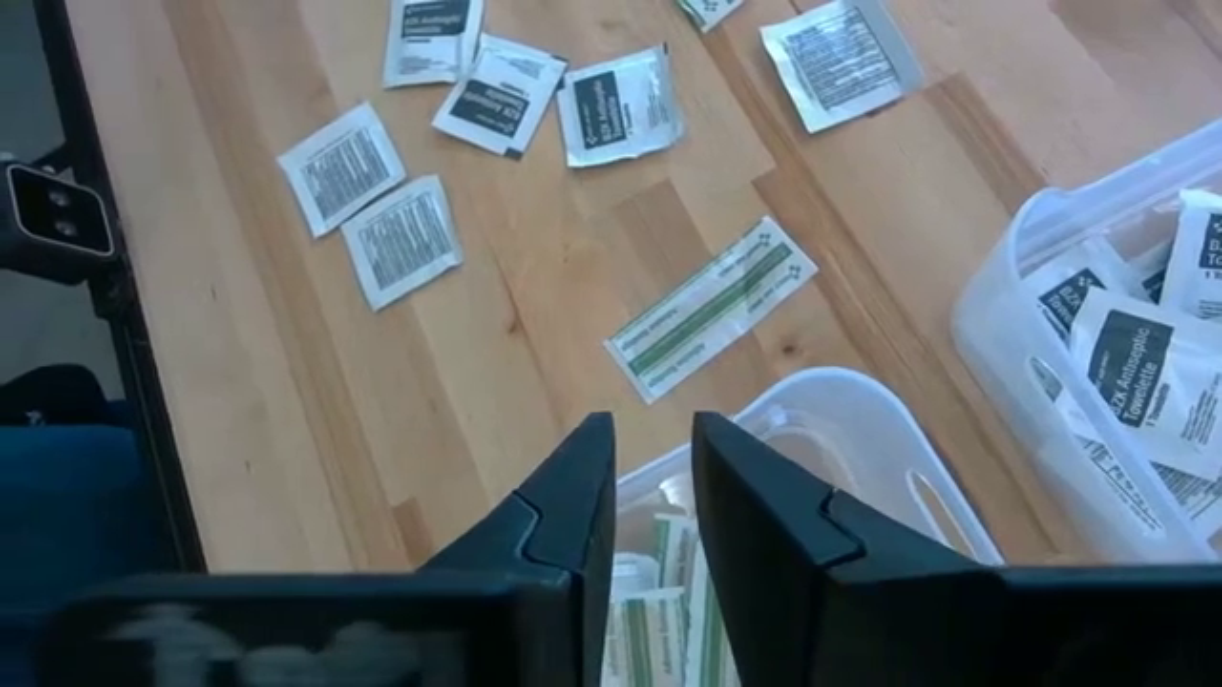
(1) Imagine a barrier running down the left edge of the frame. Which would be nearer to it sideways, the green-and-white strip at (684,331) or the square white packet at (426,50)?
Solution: The square white packet.
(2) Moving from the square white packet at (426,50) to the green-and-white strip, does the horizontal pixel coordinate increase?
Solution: Yes.
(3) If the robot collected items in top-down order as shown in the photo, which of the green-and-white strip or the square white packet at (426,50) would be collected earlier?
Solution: The square white packet.
